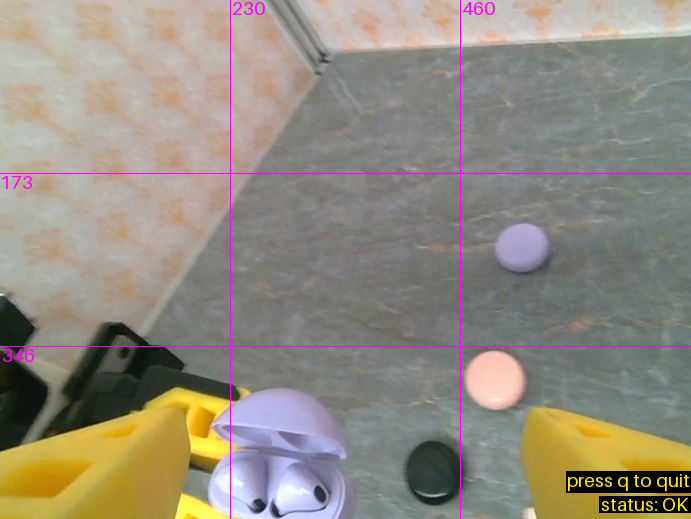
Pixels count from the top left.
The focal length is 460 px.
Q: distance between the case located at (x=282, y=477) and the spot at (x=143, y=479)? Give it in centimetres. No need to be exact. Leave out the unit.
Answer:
8
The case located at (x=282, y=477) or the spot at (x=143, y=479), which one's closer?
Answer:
spot at (x=143, y=479)
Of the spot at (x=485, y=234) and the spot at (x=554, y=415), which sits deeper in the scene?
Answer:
spot at (x=485, y=234)
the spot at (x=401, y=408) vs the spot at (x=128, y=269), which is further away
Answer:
spot at (x=128, y=269)
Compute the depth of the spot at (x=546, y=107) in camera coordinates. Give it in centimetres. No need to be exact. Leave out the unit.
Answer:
52
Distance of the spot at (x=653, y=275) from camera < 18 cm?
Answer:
Nope
